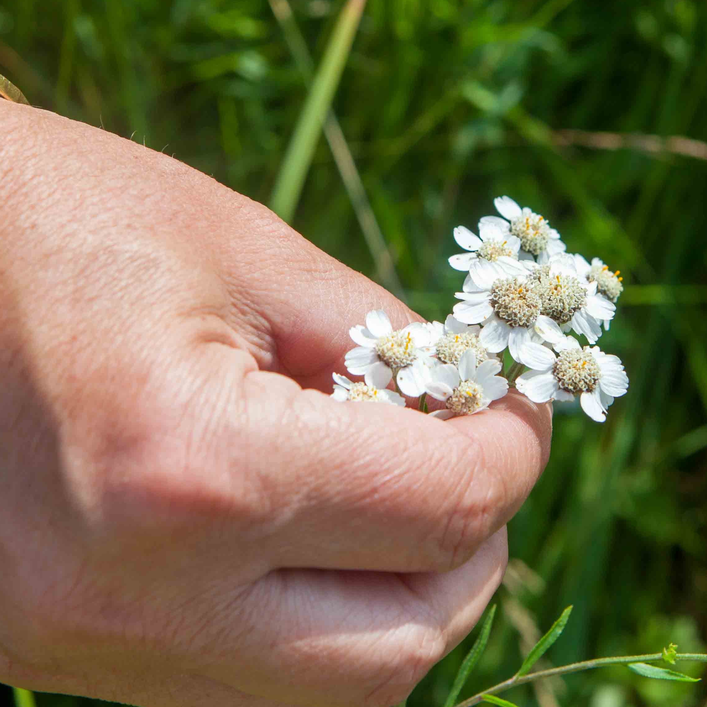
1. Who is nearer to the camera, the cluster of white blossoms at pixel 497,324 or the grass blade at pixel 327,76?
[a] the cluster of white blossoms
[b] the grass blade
[a]
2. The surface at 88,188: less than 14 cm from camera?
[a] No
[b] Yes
[a]
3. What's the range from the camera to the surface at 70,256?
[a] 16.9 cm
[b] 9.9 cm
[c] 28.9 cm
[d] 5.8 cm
[a]
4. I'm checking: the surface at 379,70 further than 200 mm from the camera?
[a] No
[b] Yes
[b]
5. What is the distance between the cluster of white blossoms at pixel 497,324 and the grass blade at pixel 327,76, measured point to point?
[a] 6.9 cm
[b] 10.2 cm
[b]
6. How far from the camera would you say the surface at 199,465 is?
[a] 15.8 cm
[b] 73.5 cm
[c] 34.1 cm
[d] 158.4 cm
[a]
